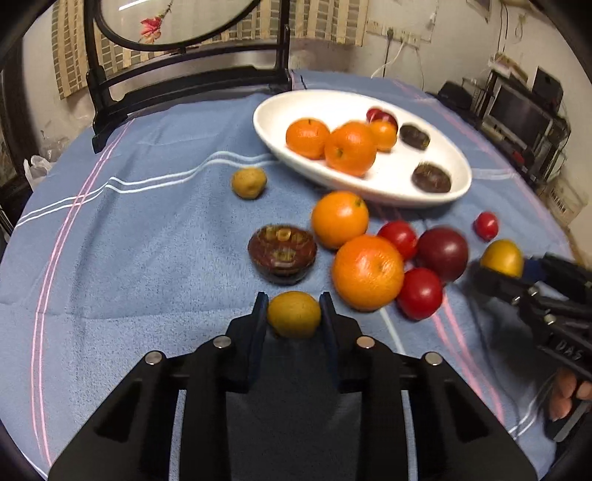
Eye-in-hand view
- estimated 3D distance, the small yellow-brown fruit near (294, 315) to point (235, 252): 6.6 cm
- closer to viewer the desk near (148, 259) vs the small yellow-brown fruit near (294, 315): the small yellow-brown fruit
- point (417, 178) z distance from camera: 18.8 cm
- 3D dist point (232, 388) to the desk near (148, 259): 11.8 cm
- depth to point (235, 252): 15.0 cm
